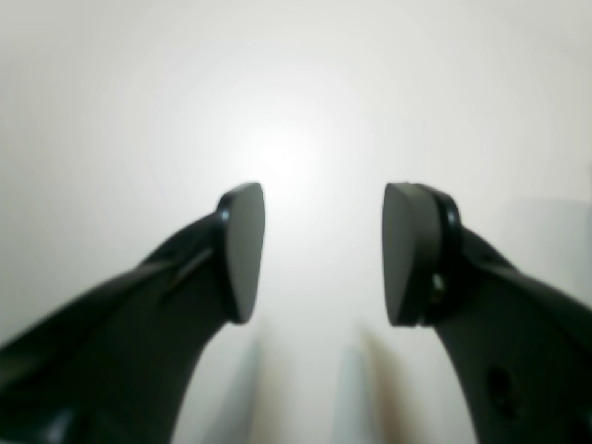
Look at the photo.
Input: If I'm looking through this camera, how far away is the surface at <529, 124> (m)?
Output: about 0.202 m
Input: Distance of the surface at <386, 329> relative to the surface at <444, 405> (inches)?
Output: about 1.7 in
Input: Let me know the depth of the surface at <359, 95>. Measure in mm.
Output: about 214 mm
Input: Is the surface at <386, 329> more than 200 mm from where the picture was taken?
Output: no
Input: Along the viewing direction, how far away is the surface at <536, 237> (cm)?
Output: about 17.6 cm
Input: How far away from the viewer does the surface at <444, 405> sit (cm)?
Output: about 15.0 cm
